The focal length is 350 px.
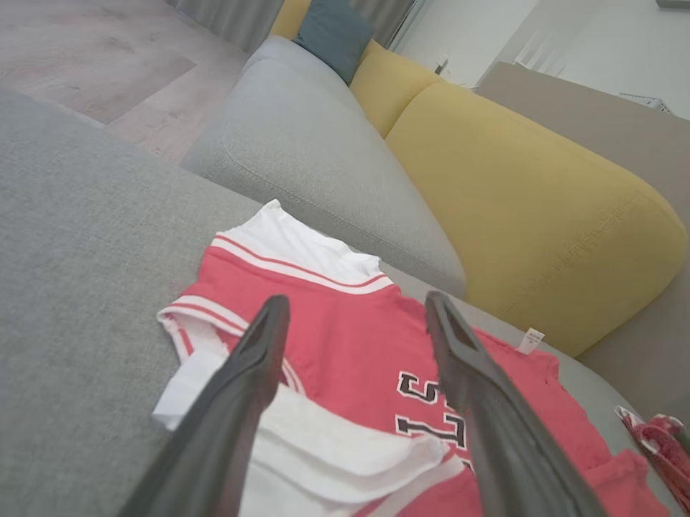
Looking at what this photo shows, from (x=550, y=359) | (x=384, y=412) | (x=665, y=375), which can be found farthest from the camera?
(x=665, y=375)

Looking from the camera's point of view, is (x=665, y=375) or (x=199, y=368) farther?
(x=665, y=375)

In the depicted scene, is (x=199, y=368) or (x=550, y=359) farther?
(x=550, y=359)

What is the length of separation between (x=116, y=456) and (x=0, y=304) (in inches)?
3.35

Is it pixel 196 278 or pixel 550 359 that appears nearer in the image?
pixel 196 278

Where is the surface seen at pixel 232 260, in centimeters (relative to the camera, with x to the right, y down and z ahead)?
(-7.7, 0.1, 24.3)

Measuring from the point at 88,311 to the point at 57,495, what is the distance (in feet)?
0.269

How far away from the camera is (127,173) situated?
0.278m

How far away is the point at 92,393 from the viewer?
0.142 m

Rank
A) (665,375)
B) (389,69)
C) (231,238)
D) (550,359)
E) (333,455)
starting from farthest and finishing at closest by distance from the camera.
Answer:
(389,69) → (665,375) → (550,359) → (231,238) → (333,455)

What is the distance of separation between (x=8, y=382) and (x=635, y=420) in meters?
0.645

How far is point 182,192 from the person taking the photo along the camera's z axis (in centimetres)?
30.0

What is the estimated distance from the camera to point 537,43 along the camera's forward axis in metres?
1.639

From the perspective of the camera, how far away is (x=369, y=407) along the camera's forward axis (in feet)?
0.682

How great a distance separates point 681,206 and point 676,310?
0.247 m

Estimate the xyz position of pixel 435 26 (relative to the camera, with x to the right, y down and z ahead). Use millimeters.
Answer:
(640, -1634, 2486)

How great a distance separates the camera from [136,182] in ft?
0.898

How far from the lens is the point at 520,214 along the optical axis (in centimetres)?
73.4

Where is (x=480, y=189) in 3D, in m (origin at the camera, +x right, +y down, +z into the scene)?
(0.338, -0.171, 0.872)

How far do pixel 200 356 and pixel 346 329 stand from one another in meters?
0.111

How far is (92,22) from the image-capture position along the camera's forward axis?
5.232ft

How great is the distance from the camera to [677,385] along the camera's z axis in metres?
0.625

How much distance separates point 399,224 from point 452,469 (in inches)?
19.83
